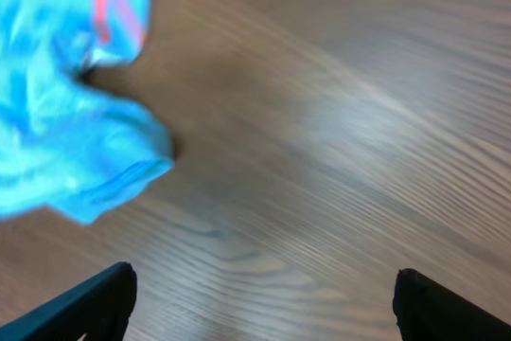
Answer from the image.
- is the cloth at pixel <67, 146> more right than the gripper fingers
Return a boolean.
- false
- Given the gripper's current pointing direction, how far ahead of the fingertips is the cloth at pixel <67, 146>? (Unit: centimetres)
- ~13.9 centimeters
